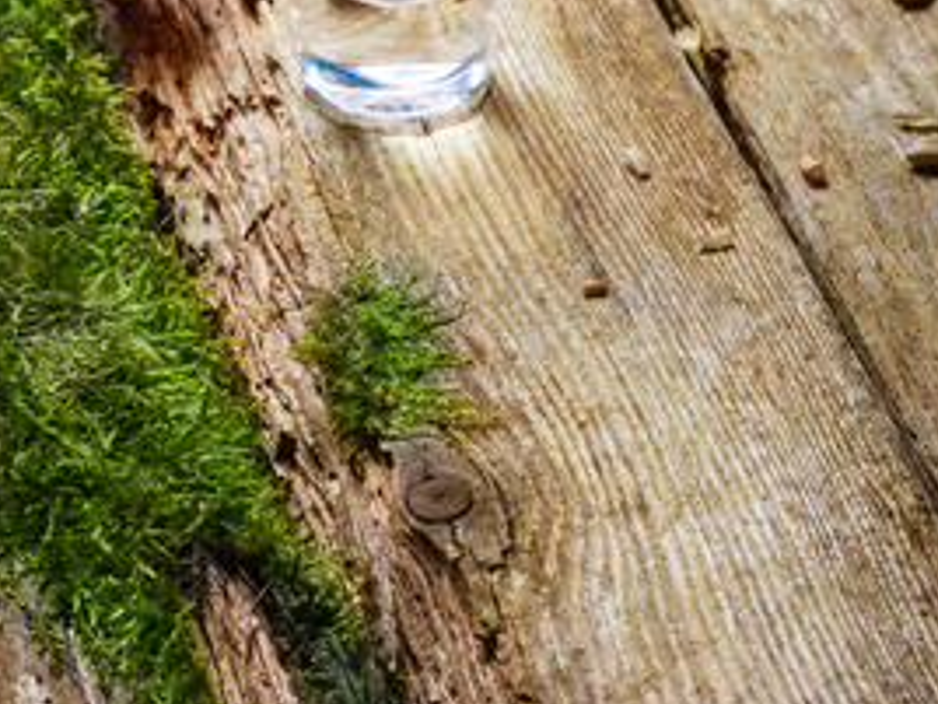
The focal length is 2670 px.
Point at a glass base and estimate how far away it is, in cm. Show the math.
Position in the image: (393, 54)
Edges: (299, 43), (488, 61)
Span in the image = sqrt((488 - 299)**2 + (61 - 43)**2) = 190 px
Actual span ~ 3.5 cm
Depth = focal length * actual span / span in the image = 2670 * 3.5 / 190 = 49.2 cm
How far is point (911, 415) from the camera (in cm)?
45.5
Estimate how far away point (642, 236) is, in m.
0.48
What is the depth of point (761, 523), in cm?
43.7
